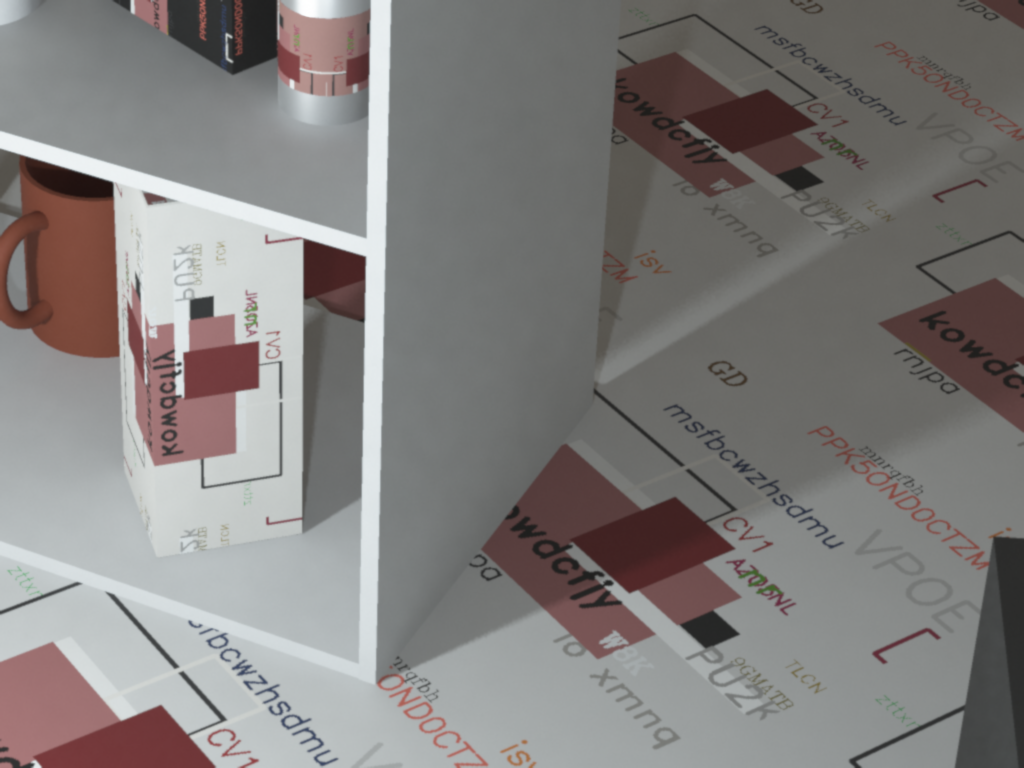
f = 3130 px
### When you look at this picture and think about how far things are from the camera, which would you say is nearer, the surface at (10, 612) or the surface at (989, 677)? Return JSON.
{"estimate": "surface at (989, 677)"}

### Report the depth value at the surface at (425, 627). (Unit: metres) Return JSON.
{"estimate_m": 1.48}

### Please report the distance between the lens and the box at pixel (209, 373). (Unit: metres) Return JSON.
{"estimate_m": 1.45}

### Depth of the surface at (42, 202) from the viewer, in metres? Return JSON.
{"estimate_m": 1.59}

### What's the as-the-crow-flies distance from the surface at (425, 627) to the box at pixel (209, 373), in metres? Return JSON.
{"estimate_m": 0.16}

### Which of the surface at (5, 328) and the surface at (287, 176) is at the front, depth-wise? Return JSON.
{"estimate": "surface at (287, 176)"}

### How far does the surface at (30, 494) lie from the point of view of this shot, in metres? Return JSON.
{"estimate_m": 1.54}

